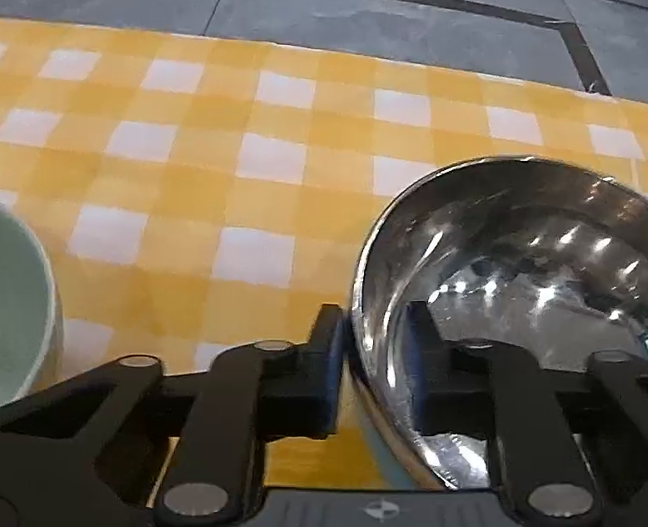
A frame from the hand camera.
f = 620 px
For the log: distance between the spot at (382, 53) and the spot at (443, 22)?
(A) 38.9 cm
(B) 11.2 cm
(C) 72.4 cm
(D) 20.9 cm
D
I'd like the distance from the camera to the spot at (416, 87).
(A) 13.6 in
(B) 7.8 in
A
